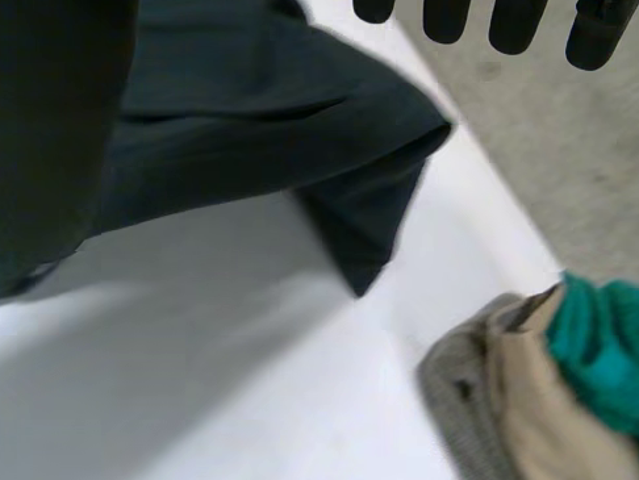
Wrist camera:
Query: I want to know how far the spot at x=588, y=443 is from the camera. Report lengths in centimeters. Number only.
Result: 30.8
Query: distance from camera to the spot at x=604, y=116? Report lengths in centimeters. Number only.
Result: 61.5
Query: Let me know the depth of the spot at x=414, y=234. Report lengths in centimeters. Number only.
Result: 48.2
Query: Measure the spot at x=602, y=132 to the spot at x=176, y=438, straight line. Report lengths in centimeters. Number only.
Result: 60.4
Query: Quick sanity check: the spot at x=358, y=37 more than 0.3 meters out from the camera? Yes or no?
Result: yes
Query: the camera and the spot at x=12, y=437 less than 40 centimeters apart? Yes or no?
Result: yes
